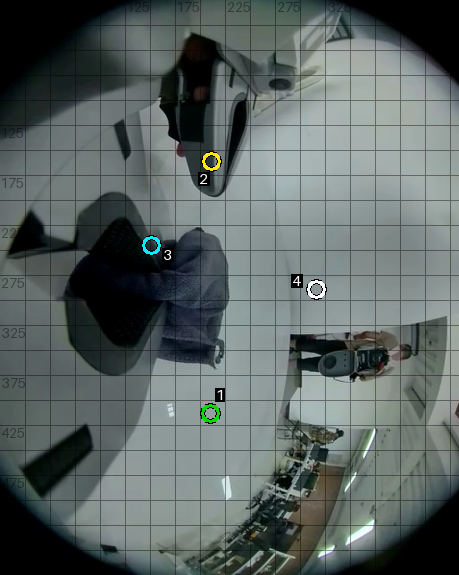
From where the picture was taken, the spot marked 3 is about 2.3 inches away.
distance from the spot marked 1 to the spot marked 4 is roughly 14.7 inches
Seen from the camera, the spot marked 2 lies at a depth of 2.9 inches.
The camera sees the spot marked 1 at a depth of 5.2 inches.
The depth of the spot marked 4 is 13.6 inches.
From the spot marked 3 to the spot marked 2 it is 2.9 inches.
